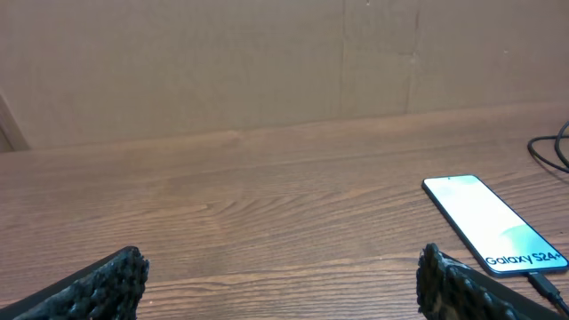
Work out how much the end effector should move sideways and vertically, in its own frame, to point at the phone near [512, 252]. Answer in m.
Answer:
Aligning the claw with the phone near [512, 252] in the gripper's frame takes 0.227 metres to the right and 0.135 metres down.
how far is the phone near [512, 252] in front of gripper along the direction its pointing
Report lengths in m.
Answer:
0.146 metres ahead.
